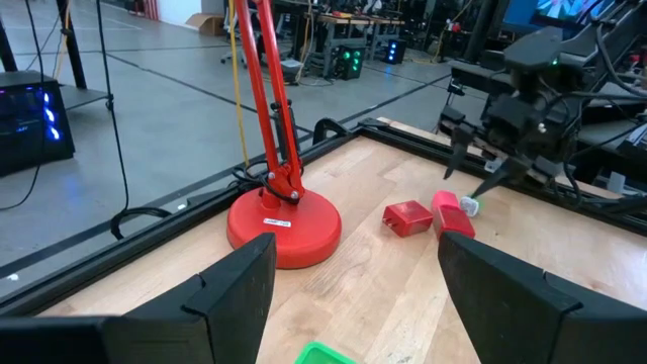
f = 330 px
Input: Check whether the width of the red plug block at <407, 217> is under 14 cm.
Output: Yes.
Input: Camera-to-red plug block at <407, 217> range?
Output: 45.0 cm.
